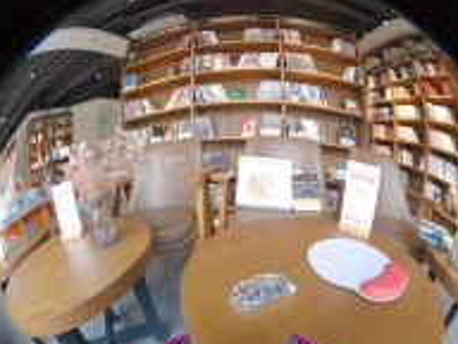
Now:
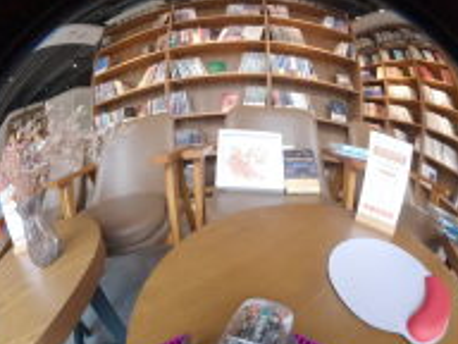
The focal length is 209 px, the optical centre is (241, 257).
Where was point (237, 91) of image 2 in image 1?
[255, 118]
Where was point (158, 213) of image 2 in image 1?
[189, 222]
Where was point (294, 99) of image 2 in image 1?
[306, 125]
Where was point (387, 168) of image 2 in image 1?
[361, 187]
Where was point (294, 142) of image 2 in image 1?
[301, 167]
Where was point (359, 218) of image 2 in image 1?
[341, 226]
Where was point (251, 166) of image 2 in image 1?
[265, 187]
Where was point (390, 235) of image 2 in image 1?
[364, 238]
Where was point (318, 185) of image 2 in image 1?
[320, 204]
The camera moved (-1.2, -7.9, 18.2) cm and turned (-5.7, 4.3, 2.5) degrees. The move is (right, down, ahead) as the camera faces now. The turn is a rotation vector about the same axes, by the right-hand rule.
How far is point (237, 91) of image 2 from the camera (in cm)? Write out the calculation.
In image 1: (255, 118)
Lens distortion: too large to triangulate
Estimated depth ≈ 152.8 cm
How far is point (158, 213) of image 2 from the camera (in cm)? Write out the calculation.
In image 1: (189, 222)
Lens distortion: too large to triangulate
Estimated depth ≈ 72.8 cm
